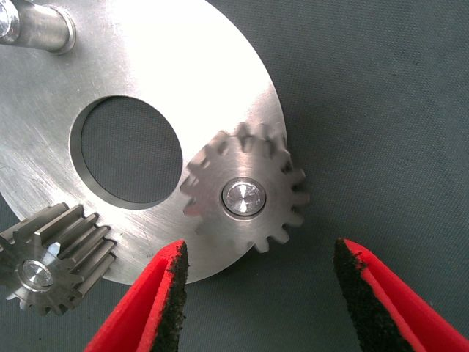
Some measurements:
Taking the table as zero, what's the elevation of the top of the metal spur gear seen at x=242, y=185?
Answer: approximately 1.2 in
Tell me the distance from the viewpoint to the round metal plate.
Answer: approximately 4.1 in
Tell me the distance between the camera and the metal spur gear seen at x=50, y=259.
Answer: approximately 4.3 in
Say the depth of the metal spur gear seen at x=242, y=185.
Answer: approximately 3.7 in
